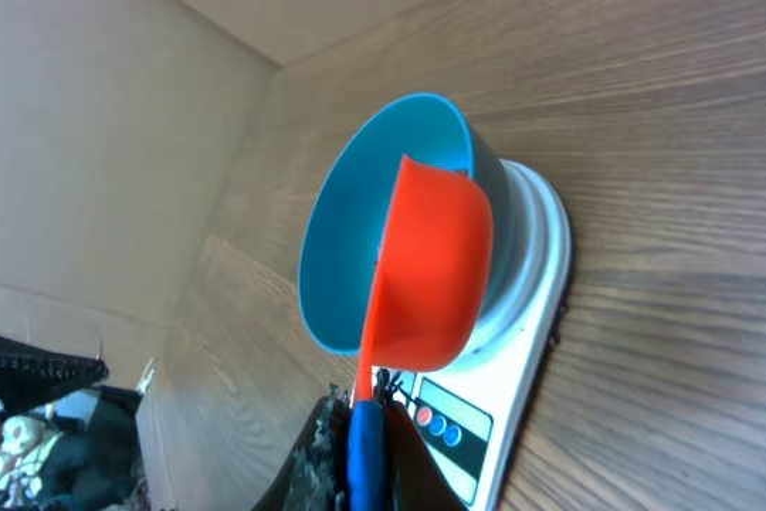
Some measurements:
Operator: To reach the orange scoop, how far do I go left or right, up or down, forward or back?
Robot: 1.3 cm to the right, 2.0 cm up, 2.7 cm forward
